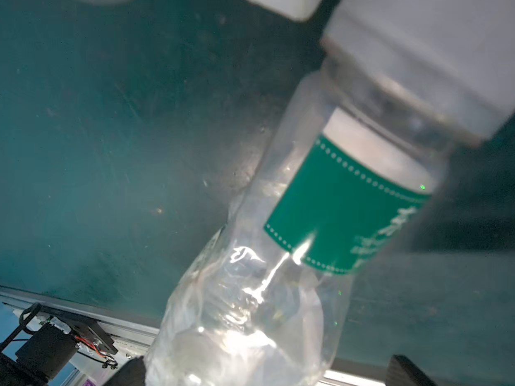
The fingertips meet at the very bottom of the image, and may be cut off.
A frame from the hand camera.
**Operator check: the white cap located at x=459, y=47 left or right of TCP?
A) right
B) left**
A

